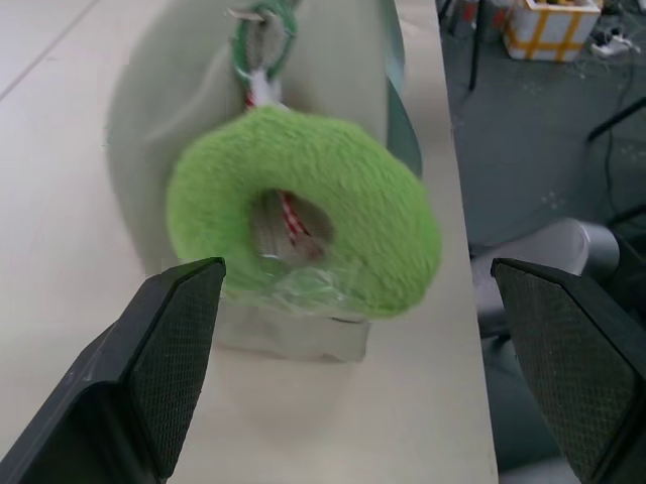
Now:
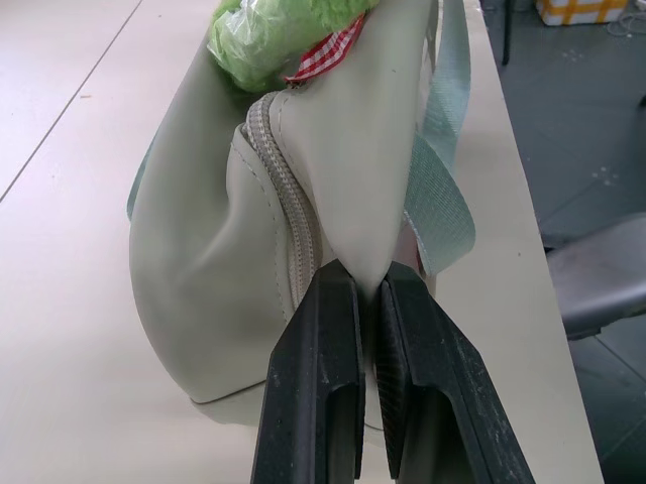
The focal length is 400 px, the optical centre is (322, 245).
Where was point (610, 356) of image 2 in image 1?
hidden
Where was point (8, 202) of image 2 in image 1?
out of view
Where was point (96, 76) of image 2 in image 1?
[65, 44]
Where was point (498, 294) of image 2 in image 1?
hidden
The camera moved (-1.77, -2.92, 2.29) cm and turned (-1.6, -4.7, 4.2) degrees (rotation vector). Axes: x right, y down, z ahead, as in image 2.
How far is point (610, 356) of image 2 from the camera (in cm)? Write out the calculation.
Match in image 1: hidden, so can't triangulate
Depth by eye: about 92.6 cm
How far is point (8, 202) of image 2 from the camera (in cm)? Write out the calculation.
Match in image 1: out of view, so can't triangulate
Depth by eye: about 30.1 cm
